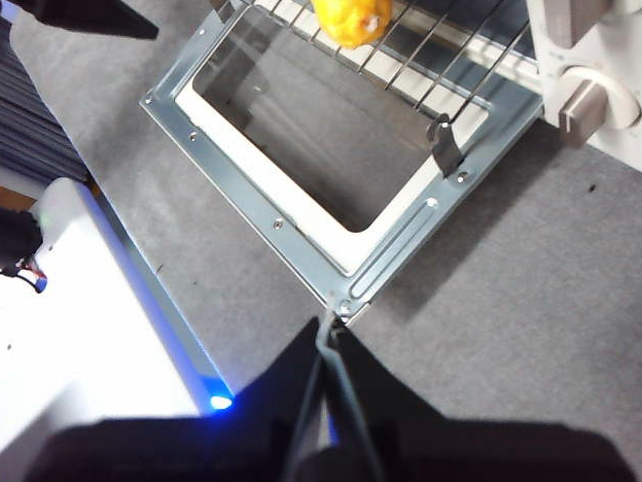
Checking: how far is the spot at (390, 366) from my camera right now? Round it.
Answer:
29 centimeters
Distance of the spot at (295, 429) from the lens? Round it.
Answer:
8 centimeters
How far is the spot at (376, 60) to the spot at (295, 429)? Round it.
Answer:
32 centimeters
